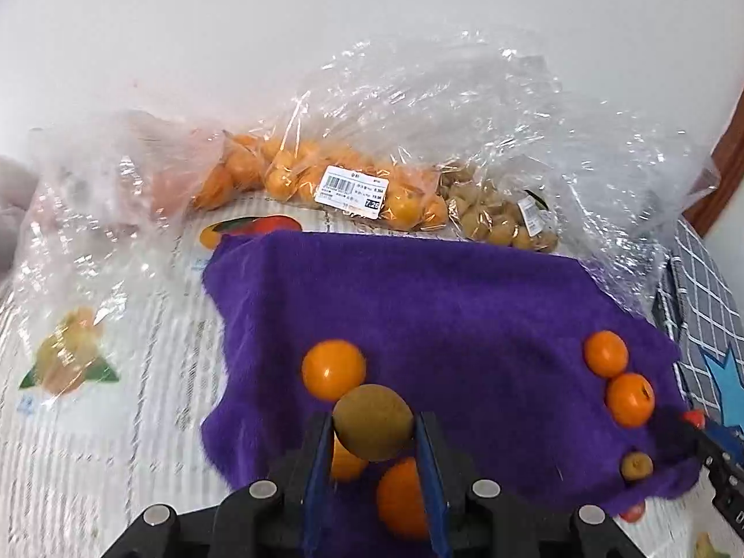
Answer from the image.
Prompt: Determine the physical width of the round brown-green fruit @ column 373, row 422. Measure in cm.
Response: 2.6 cm

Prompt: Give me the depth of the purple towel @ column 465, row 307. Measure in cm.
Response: 26.3 cm

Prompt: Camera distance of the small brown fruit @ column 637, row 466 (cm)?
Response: 18.8 cm

